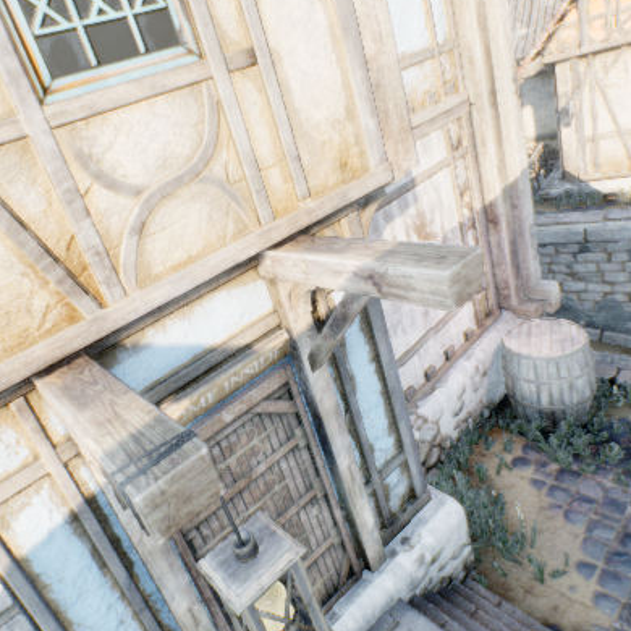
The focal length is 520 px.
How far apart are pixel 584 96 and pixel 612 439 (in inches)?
359

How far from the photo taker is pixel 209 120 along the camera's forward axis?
8.95 feet

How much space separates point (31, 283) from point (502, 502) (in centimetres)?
535

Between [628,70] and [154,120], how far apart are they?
41.3ft

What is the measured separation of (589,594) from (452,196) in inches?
168

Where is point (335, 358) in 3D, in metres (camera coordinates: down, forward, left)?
(0.31, 3.90, -0.13)

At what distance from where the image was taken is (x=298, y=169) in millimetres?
3124

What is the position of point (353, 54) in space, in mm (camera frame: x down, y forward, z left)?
(-1659, 3255, -227)

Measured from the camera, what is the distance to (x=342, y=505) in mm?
4242

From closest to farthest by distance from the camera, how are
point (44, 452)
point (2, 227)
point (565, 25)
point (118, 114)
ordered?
point (2, 227) < point (118, 114) < point (44, 452) < point (565, 25)

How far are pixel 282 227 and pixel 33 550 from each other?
7.41 feet

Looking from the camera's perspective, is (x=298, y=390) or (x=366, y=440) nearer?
(x=298, y=390)

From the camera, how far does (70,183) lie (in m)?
2.28

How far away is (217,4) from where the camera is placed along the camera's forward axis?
2.65 meters

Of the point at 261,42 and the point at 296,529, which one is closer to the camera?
the point at 261,42

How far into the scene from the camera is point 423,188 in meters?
5.97

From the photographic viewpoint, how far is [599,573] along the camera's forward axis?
200 inches

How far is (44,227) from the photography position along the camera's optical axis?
228cm

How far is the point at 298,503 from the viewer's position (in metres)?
3.86

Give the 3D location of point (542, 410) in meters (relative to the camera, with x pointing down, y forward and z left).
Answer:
(1.13, 6.56, -2.71)

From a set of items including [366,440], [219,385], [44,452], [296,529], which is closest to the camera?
[44,452]

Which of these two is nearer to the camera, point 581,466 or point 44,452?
point 44,452

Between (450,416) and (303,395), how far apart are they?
3.37 metres
